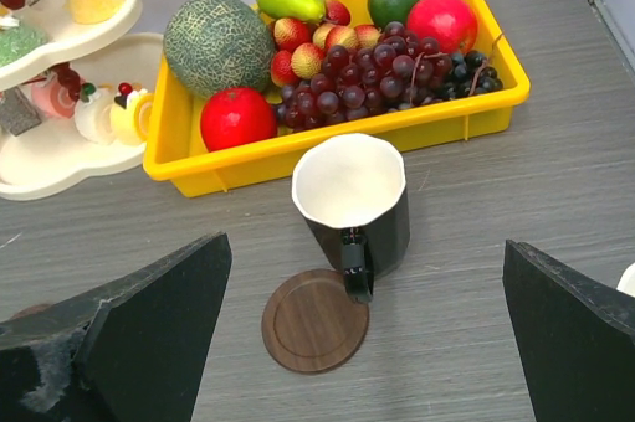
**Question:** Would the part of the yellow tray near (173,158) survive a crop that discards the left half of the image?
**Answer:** No

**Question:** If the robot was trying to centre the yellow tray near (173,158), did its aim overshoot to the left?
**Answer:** No

